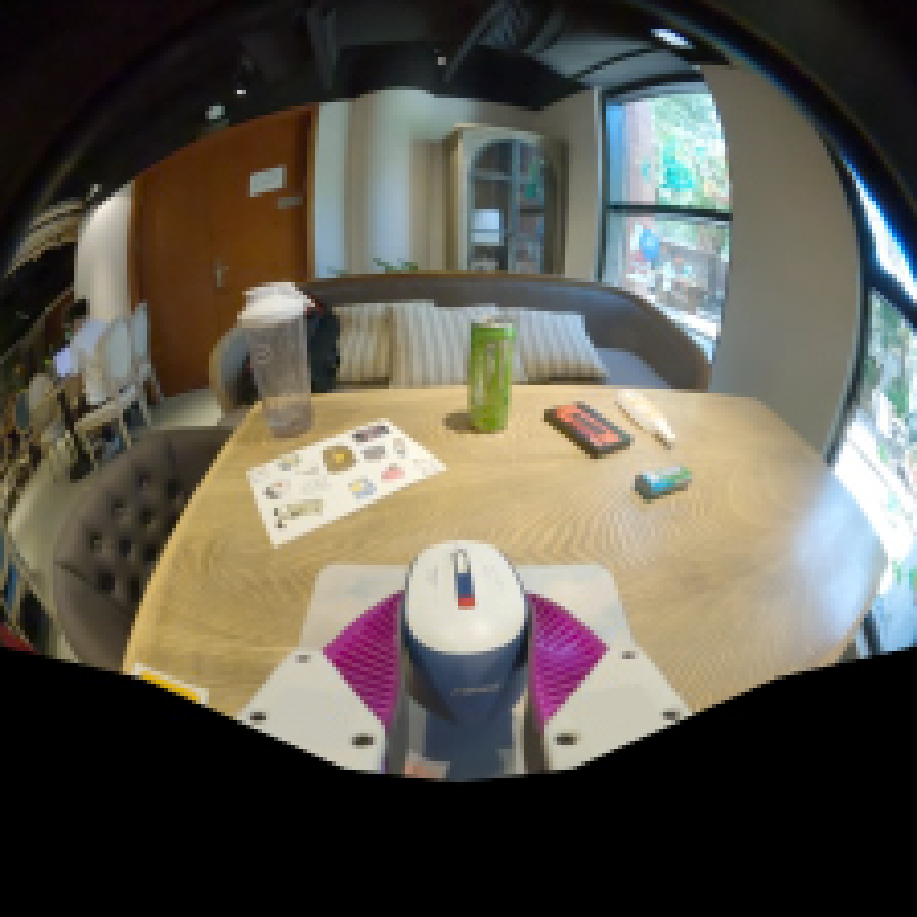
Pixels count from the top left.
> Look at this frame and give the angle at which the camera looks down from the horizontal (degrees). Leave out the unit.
36
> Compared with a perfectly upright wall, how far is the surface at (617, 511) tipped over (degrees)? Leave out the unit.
90
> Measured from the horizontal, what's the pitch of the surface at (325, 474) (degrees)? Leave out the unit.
1
